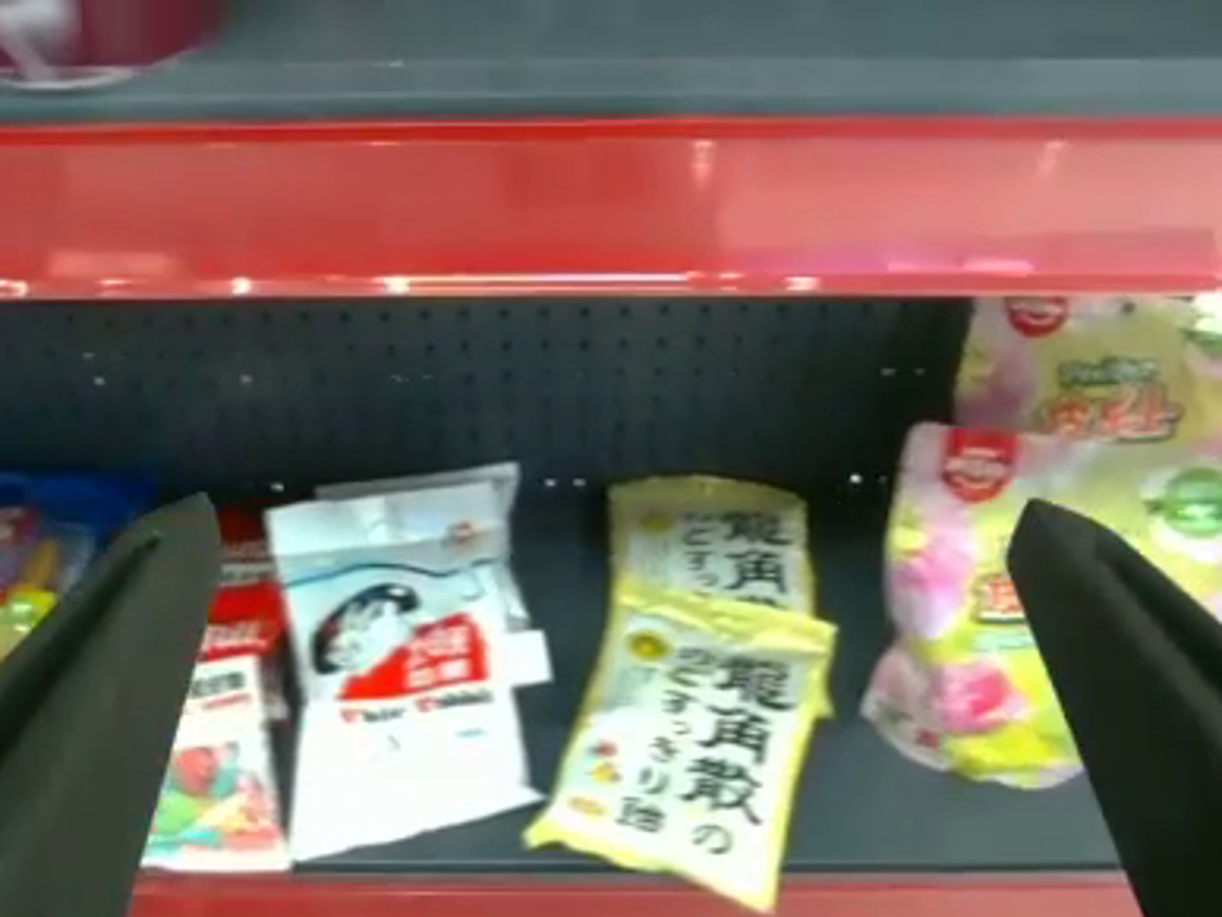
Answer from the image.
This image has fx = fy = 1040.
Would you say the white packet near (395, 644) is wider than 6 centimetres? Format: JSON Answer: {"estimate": true}
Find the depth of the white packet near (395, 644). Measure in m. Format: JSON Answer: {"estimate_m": 0.614}
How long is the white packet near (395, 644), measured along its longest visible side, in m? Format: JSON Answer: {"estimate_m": 0.208}
